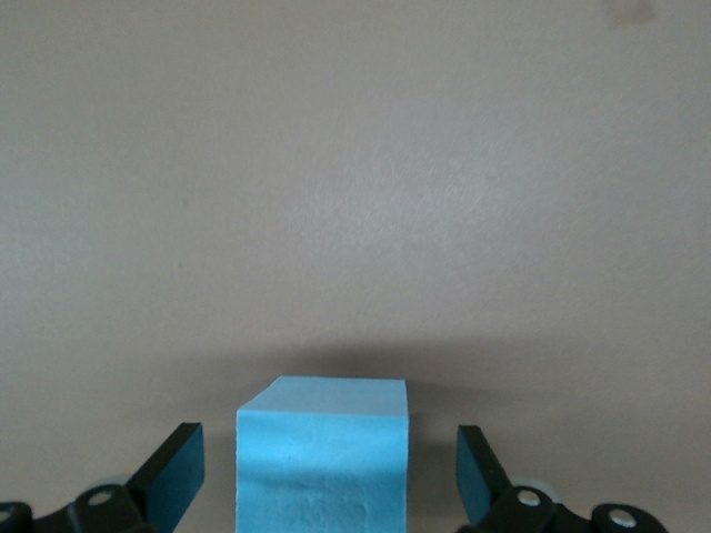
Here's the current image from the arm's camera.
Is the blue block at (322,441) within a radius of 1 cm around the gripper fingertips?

No.

